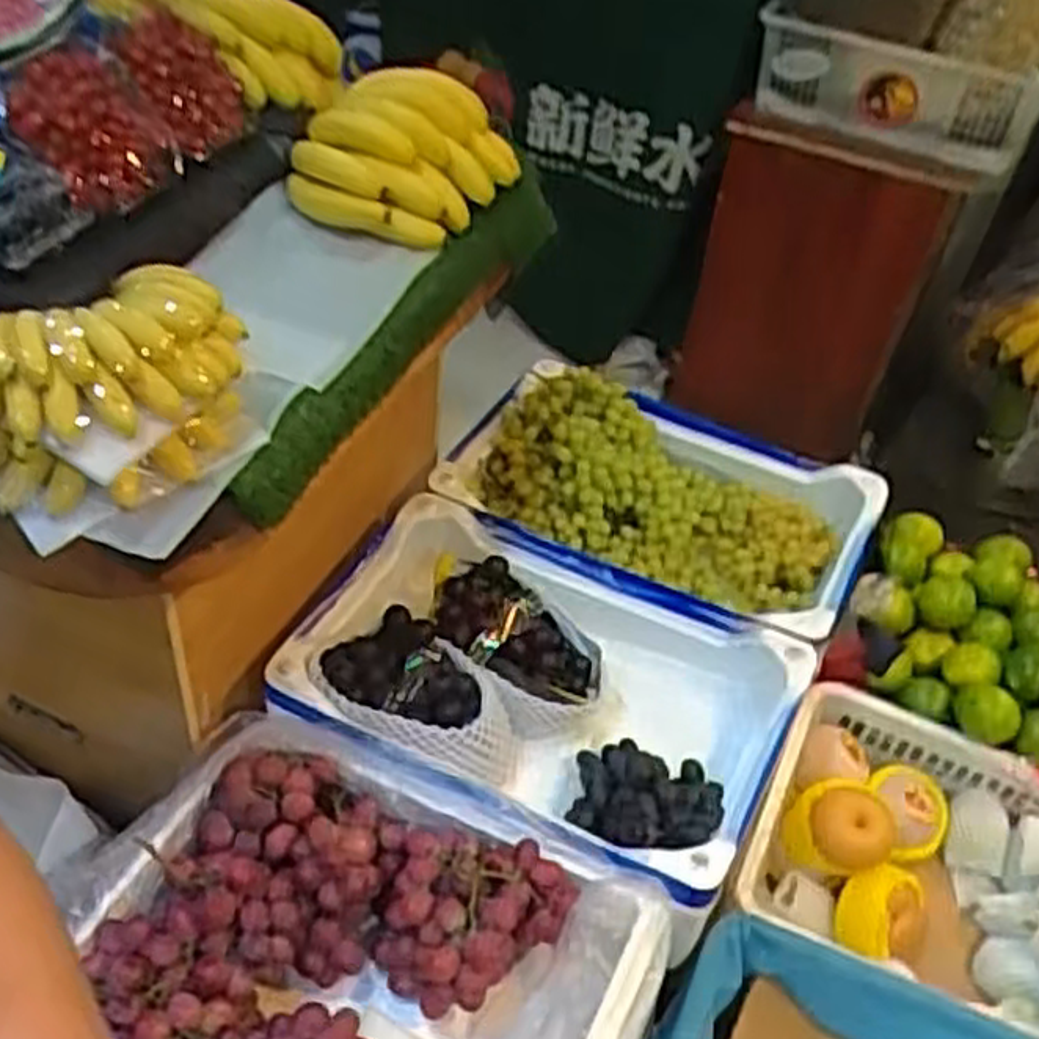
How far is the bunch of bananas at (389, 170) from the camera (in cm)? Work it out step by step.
Edges: (290, 161), (520, 162)
Actual span ≈ 23.5 cm
Span in pixels = sqrt((520 - 290)^2 + (162 - 161)^2) = 230 px
Focal length ≈ 1130 px
Distance = focal length * actual span / span in pixels = 1130 * 23.5 / 230 = 115.5 cm
